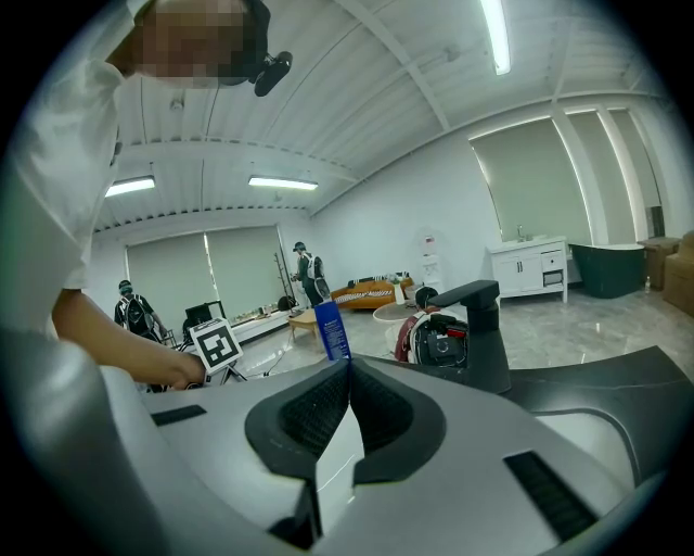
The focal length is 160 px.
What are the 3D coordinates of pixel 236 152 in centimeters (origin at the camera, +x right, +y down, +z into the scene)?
(-143.8, -159.5, 151.6)

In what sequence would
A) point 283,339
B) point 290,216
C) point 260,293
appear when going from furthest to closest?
point 290,216
point 260,293
point 283,339

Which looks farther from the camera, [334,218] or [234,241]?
[334,218]

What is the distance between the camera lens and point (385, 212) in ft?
9.917

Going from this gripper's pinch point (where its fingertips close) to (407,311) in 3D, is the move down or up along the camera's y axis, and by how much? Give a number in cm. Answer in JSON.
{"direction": "down", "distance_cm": 28.7}

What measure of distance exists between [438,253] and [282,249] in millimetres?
3505

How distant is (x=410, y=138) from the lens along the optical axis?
2.129m

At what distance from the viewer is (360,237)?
3.537 meters

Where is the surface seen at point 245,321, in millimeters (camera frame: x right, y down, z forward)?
(-2288, 954, 3154)

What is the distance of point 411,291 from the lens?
2.456m

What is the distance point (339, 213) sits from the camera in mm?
3761

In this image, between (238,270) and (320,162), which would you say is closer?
(320,162)

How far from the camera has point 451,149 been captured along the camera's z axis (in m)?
1.966

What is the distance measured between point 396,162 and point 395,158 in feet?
0.667

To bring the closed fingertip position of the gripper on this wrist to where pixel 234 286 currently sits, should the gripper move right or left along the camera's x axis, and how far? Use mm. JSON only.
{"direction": "left", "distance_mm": 2516}

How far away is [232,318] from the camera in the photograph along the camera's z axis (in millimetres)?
3049

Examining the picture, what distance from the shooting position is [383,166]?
261.9 cm

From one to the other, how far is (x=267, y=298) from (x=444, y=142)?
15.491 feet

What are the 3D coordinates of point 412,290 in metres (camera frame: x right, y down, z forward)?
(0.975, 0.191, 2.459)

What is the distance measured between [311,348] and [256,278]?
7.418 feet

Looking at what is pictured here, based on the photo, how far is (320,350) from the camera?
2.149 meters

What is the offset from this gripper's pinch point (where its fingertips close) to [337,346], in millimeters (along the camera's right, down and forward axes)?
(-21, 102, 246)

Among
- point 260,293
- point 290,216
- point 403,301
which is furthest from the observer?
point 290,216

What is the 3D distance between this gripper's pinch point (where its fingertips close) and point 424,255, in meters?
2.666

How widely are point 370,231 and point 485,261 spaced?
2.200 metres

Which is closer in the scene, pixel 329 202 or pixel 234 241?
pixel 234 241

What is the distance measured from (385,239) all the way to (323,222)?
1865mm
